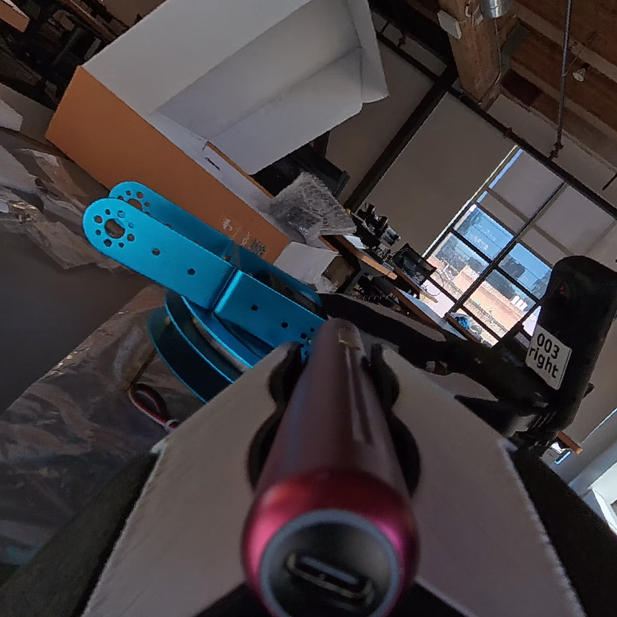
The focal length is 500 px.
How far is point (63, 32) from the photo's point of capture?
424.0cm

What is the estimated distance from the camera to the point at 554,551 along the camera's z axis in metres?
0.066

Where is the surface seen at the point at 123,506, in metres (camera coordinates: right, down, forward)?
(-0.029, 0.033, 0.079)

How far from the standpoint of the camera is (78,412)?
24.4cm

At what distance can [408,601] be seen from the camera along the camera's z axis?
0.063 meters

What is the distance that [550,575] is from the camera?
0.063m

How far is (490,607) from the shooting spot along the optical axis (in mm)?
59

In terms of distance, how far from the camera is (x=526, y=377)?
32.3cm

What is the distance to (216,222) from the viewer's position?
1.891 feet

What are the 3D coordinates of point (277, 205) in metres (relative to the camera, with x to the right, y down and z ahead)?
(-0.039, -0.142, 0.802)

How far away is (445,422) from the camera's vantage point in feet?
0.319
